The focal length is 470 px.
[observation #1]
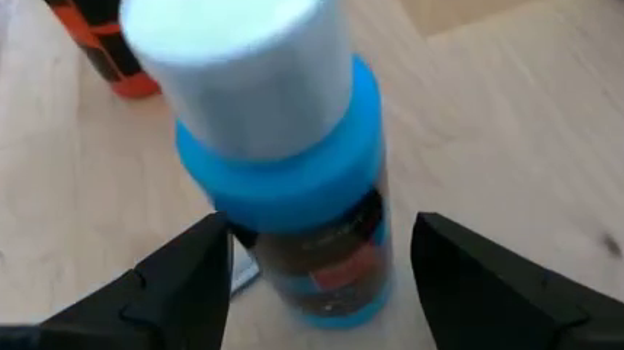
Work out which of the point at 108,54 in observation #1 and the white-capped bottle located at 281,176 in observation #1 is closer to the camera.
the white-capped bottle located at 281,176 in observation #1
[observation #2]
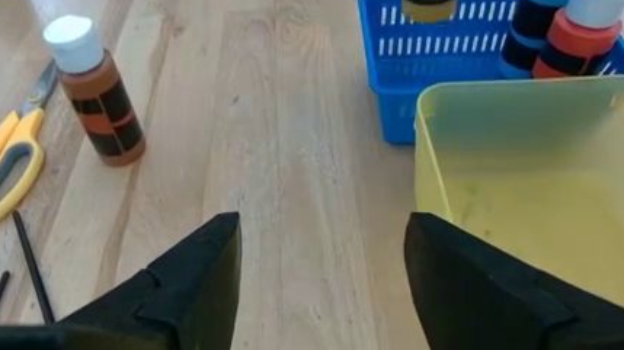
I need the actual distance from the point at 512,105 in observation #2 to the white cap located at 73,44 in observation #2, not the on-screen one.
241 millimeters
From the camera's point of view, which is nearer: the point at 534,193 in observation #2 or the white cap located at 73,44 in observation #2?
the white cap located at 73,44 in observation #2
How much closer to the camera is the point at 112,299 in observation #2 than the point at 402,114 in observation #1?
102 millimeters
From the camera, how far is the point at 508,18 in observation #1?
181 millimeters
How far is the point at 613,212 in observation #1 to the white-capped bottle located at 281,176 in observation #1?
111 millimeters
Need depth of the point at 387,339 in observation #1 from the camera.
130 millimeters
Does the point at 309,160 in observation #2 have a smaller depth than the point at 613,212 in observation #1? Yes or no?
no
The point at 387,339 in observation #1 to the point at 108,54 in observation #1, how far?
138 millimeters
